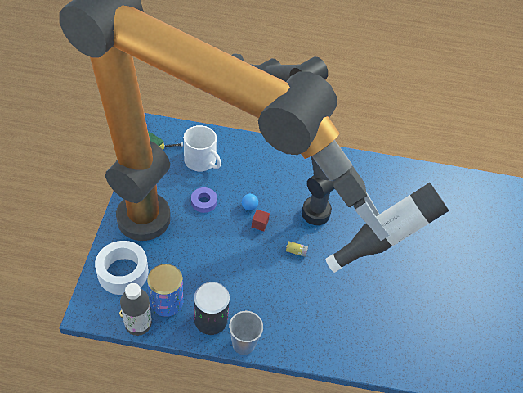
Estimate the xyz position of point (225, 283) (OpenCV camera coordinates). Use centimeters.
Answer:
(-8.5, 20.3, 142.6)

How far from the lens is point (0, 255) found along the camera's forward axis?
7.965ft

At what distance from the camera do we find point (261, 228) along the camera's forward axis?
4.984 feet

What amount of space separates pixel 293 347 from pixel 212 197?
0.437m

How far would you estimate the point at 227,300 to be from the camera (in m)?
1.278

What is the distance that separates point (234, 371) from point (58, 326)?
67.5 cm

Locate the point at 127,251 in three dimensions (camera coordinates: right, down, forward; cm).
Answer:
(-31.2, 12.8, 141.9)

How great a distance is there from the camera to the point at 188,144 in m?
1.640

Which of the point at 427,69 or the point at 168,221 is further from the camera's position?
the point at 427,69

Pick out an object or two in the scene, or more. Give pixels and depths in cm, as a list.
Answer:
- can (165, 290): 128.0 cm

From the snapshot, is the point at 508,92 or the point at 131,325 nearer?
the point at 131,325

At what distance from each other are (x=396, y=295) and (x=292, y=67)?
1.917 ft

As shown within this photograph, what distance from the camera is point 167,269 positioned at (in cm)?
131.0

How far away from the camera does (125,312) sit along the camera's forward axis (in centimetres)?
125.4

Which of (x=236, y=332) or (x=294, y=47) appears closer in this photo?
(x=236, y=332)

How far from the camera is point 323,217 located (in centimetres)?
152.7

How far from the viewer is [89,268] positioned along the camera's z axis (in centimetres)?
142.0

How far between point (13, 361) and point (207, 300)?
123.7cm
